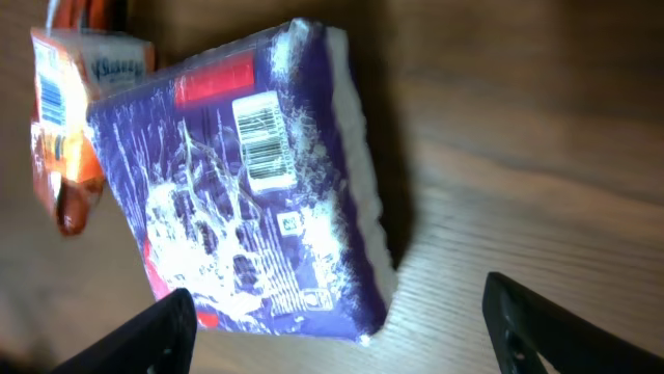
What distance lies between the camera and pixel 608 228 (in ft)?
0.45

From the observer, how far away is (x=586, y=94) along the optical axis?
125 mm

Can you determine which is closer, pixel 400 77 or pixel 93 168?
pixel 400 77

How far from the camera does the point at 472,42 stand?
0.440 feet

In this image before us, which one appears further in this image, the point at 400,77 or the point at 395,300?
the point at 395,300

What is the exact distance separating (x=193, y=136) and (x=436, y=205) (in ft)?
0.37

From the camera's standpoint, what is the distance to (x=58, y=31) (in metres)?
0.16

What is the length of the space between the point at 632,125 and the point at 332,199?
11.4cm

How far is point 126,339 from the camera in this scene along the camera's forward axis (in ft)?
0.22

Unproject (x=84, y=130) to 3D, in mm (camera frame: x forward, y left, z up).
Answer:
(168, 123, 28)

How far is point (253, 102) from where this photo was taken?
117mm

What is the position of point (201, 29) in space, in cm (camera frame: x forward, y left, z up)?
(17.8, 6.8, 8.3)

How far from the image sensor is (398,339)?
19.6 centimetres

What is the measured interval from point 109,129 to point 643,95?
0.21 meters

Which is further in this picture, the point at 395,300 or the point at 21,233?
the point at 21,233

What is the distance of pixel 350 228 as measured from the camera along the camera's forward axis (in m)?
0.13

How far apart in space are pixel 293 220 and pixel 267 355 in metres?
0.17

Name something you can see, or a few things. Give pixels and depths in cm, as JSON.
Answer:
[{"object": "purple packet", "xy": [249, 187], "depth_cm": 12.6}, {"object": "white barcode label", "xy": [263, 140], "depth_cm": 11.9}]
